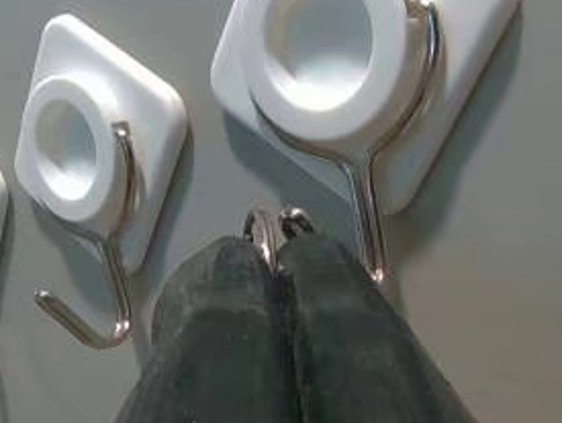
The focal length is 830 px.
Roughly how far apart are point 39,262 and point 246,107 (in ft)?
0.251

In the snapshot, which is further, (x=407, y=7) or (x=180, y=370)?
(x=407, y=7)

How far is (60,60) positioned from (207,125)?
37mm

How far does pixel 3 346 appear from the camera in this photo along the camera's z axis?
0.655 ft

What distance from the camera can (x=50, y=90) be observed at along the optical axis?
0.157 metres

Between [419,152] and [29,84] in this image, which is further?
[29,84]

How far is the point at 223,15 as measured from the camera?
0.449 feet

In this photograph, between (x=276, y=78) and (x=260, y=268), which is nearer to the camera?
(x=260, y=268)

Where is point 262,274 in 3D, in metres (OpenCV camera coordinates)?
(-0.002, 0.007, 0.088)

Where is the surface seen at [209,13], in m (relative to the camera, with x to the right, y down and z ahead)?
(-0.012, -0.033, 0.139)

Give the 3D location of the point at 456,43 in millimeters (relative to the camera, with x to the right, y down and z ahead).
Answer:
(23, -22, 110)

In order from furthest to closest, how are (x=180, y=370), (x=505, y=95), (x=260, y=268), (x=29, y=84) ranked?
(x=29, y=84) → (x=505, y=95) → (x=260, y=268) → (x=180, y=370)

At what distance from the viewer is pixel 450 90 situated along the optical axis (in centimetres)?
11.2

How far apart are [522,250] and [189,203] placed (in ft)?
0.204

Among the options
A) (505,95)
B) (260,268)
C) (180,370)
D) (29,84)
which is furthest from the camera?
(29,84)

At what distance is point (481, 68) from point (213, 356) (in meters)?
0.060

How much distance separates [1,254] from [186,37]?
0.269ft

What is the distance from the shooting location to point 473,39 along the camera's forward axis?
0.357 ft

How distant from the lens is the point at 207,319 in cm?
7.4

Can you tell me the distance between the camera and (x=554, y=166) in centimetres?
10.8

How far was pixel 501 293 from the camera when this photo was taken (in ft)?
0.380

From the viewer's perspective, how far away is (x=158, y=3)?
14.6 centimetres
